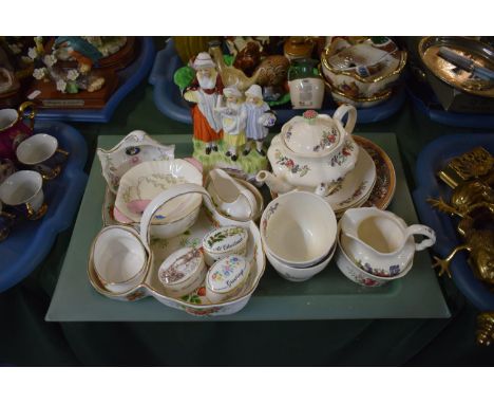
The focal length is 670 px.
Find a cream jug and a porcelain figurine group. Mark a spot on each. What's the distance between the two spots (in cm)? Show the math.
Cream jug: at (381, 240), depth: about 100.5 cm
Porcelain figurine group: at (226, 112), depth: about 100.7 cm
Gap in the image plane: about 30.3 cm
Depth gap = 100.7 - 100.5 = 0.2 cm
Distance = sqrt(gap in the image plane^2 + depth gap^2) = sqrt(30.3^2 + 0.2^2) = 30.3 cm
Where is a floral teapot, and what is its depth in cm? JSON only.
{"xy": [311, 152], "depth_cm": 97.4}
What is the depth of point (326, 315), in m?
0.98
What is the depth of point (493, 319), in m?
0.94
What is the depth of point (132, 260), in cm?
101.6
